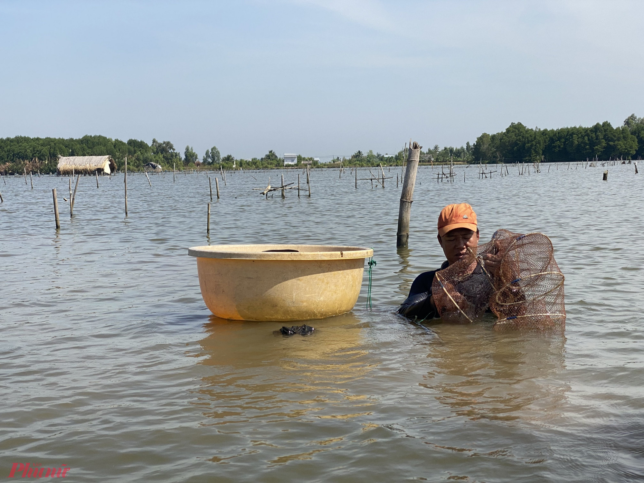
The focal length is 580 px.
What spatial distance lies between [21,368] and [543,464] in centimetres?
375

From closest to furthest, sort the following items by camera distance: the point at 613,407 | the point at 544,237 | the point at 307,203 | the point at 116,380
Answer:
1. the point at 613,407
2. the point at 116,380
3. the point at 544,237
4. the point at 307,203

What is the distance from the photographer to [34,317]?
20.1 feet

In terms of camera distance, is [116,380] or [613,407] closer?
[613,407]

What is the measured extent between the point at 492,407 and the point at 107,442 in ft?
7.12

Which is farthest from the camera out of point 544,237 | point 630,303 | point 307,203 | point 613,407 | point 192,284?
point 307,203

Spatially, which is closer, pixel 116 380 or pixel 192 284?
pixel 116 380

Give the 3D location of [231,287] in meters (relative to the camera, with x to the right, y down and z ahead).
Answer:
(-0.85, 0.43, 5.41)

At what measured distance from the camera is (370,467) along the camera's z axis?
2740mm

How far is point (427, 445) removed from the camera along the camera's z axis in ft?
9.64

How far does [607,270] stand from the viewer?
8.08 m

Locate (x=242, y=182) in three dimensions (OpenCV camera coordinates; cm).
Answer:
(-912, -672, 6606)

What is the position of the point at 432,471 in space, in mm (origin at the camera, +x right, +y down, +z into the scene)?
(516, 1072, 2688)

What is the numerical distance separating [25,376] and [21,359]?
476mm

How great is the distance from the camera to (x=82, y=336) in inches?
211

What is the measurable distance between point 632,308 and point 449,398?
334 cm

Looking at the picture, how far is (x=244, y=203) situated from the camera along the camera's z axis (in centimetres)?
3159

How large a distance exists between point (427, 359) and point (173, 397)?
1.91m

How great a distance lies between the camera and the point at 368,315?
237 inches

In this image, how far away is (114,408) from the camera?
356cm

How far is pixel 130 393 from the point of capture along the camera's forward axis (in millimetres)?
3814

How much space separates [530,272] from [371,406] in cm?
224

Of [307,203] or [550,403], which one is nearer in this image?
[550,403]
